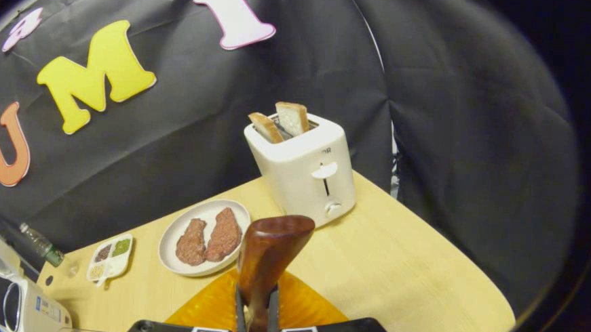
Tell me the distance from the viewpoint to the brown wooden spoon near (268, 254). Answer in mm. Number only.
77
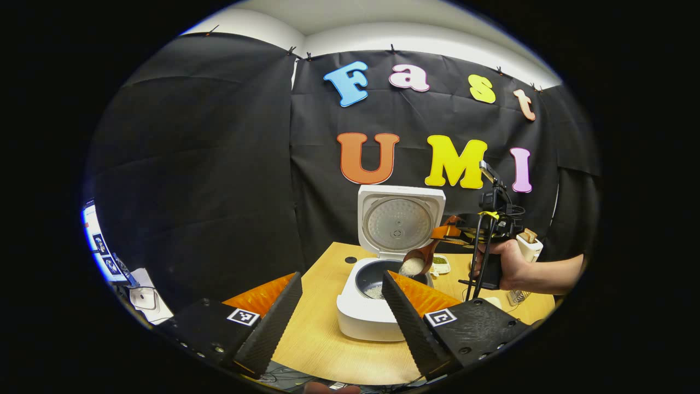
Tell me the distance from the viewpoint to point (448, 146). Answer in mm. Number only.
718
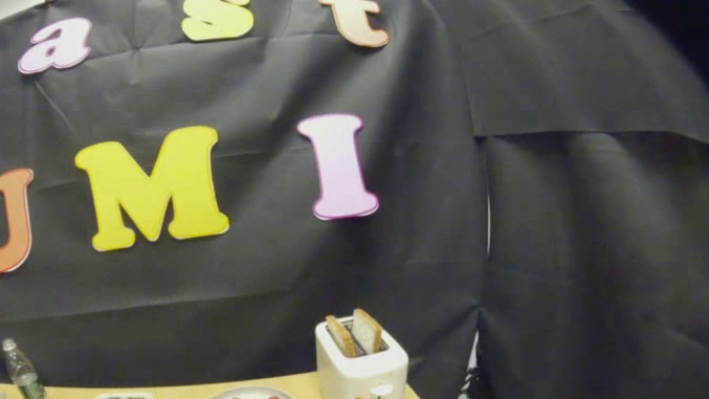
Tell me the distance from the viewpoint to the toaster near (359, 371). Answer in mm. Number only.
458
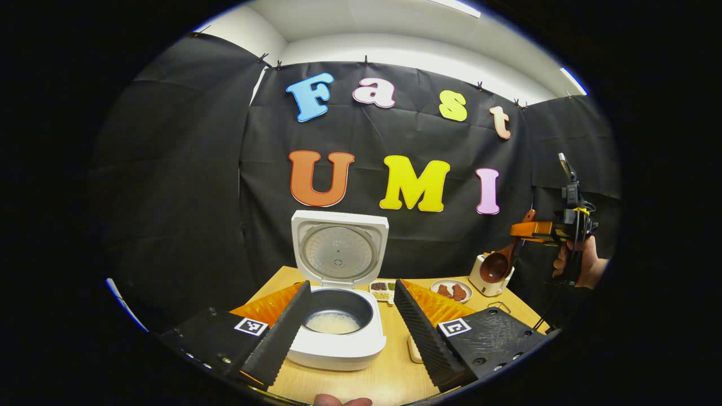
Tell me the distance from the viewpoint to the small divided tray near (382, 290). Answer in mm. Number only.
642
